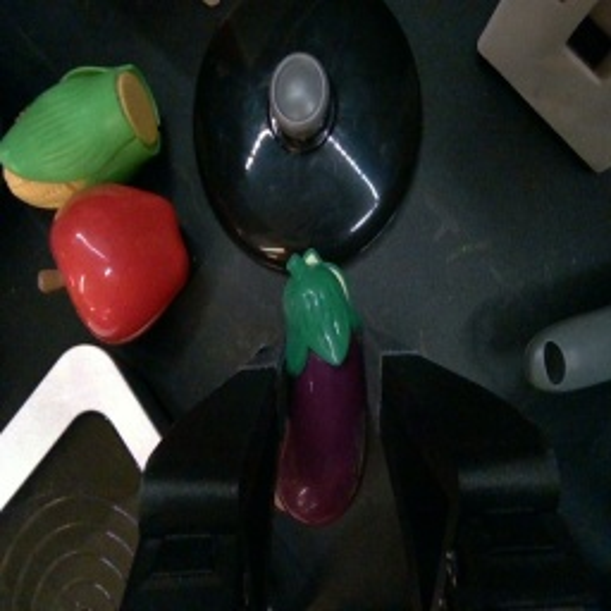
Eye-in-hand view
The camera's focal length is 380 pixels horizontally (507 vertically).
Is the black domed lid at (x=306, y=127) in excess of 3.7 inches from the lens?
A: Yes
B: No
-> A: Yes
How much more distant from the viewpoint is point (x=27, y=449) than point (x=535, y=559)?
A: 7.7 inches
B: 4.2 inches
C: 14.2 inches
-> B: 4.2 inches
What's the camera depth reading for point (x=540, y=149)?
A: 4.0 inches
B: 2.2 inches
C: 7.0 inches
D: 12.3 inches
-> C: 7.0 inches
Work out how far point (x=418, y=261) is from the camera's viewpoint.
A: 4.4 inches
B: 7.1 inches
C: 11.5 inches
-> B: 7.1 inches
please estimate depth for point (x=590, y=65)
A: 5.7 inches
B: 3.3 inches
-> A: 5.7 inches
